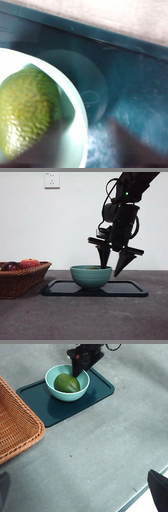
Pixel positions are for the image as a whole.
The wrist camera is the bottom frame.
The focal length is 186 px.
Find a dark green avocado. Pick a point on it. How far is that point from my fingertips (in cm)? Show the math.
Where the fingertips would meet: pixel (81, 475), depth ≈ 12.3 cm
Dark green avocado: pixel (66, 383), depth ≈ 50.2 cm
Ahead = object depth − fingertip depth = 50.2 − 12.3 = 37.9 cm
Right of the fingertips ≈ -3.5 cm
Down from the fingertips ≈ -15.8 cm
Total distance = √(ahead² + right² + down²) = √(37.9² + (-3.5)² + (-15.8)²) = 41.2 cm
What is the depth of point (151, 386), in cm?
61.1
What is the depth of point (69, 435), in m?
0.472
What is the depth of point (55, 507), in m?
0.370
